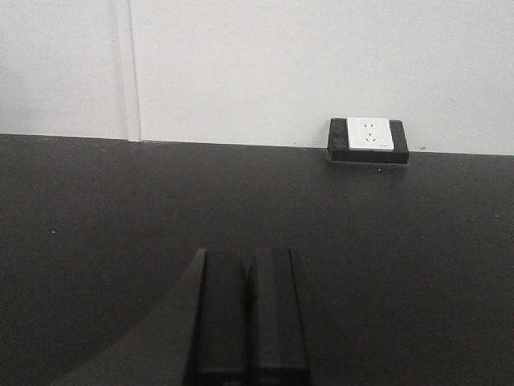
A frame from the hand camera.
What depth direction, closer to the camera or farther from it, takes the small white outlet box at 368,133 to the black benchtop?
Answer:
closer
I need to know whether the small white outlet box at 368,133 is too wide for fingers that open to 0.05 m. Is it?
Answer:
Yes.
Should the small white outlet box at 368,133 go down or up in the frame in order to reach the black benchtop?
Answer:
down
